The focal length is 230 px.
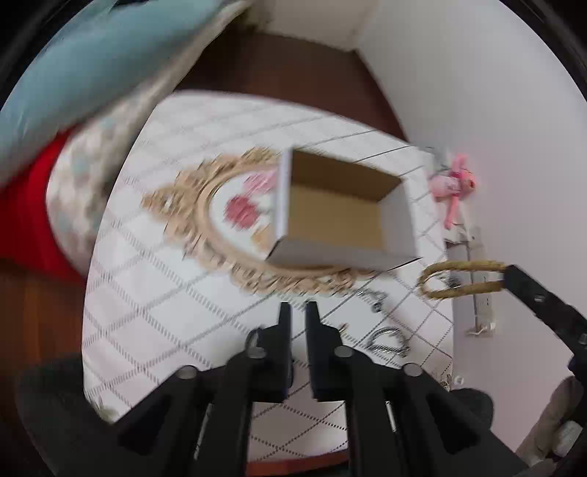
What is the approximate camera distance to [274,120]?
34.2 centimetres

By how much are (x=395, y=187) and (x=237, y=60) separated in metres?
1.456

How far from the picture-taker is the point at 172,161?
0.880 feet

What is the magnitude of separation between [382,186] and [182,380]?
32.6cm

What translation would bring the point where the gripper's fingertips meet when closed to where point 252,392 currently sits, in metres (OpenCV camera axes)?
(-0.015, 0.015, -0.065)

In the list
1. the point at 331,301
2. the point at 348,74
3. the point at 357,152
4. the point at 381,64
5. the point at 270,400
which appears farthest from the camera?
the point at 348,74

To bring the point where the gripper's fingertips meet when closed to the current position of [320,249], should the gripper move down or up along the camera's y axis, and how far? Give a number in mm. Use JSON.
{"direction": "up", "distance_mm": 34}

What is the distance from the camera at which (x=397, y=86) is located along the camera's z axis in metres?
1.077

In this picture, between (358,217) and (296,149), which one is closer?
(296,149)

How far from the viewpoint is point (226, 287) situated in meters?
0.243

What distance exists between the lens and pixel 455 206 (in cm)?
73.0

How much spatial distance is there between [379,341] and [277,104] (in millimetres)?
433

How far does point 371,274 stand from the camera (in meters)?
0.302

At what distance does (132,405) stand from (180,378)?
0.732ft

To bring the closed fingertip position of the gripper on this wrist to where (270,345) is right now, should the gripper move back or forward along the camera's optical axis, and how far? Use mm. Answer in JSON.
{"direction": "back", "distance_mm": 42}

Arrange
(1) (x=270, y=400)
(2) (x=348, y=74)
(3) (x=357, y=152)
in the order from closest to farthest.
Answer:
(1) (x=270, y=400) < (3) (x=357, y=152) < (2) (x=348, y=74)

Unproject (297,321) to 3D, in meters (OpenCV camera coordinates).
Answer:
(0.003, 0.085, 0.254)

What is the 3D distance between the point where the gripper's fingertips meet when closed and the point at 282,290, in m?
0.132

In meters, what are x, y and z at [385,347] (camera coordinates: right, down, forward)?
(0.125, 0.136, 0.273)

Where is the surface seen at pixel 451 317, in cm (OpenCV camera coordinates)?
(28.4, 12.5, 32.6)

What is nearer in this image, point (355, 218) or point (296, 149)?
point (296, 149)

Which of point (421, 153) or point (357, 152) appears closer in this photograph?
point (357, 152)

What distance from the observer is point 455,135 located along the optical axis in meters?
0.738

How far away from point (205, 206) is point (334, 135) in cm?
26.2

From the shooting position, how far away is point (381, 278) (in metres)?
0.305

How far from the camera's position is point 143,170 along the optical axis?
0.823ft
